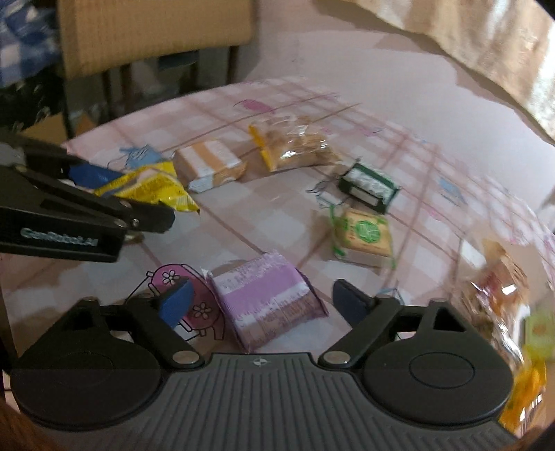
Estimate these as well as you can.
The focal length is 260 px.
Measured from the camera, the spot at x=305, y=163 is 26 cm away.
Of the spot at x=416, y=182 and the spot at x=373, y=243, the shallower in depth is the spot at x=373, y=243.
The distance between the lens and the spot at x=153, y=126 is 27 cm.
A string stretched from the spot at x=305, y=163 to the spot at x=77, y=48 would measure 74 cm.
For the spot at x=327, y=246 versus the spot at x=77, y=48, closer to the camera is the spot at x=327, y=246.
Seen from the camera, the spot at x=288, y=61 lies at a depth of 99 cm.
